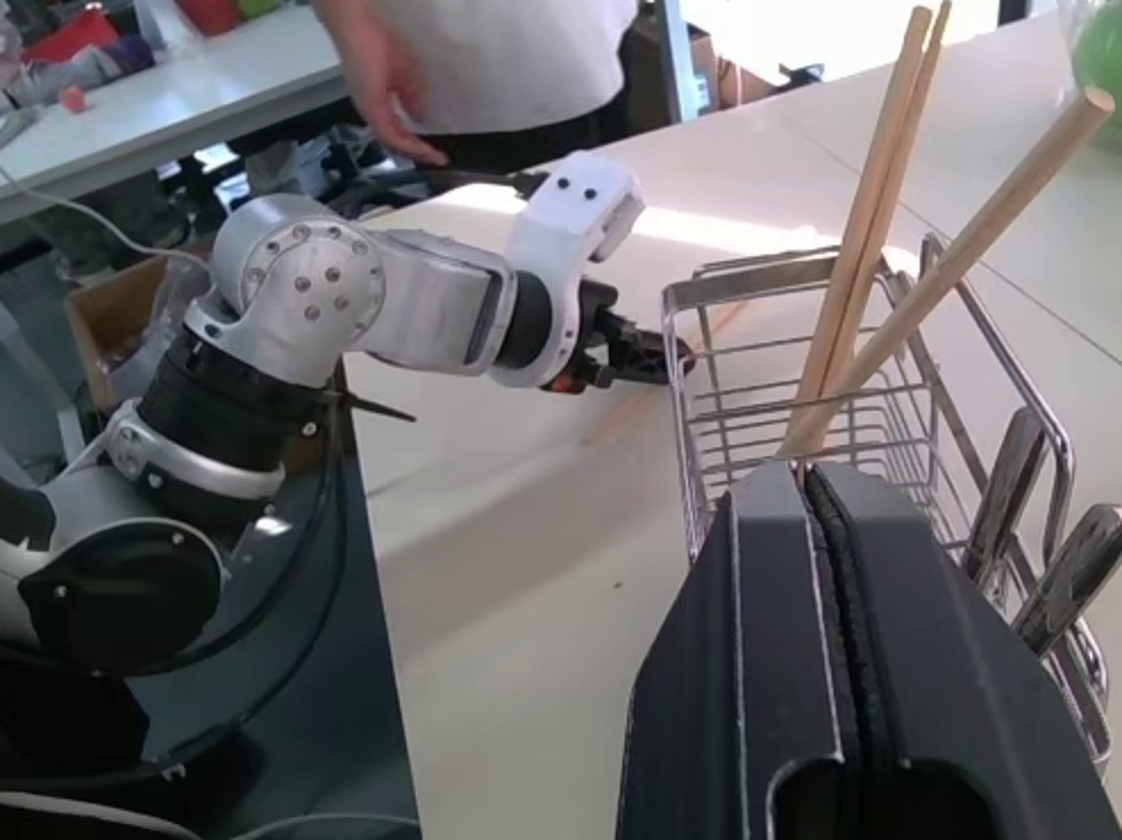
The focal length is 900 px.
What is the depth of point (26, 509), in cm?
31.6
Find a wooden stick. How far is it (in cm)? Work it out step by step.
Pixel: (907, 71)
Endpoints: (808, 398), (924, 11)
Size in the image = √((924 − 808)² + (398 − 11)²) = 404 px
Physical size ≈ 14.2 cm
Distance = focal length × physical size ÷ size in the image = 900 × 14.2 ÷ 404 = 31.6 cm
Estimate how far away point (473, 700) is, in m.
0.381
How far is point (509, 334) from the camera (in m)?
0.400
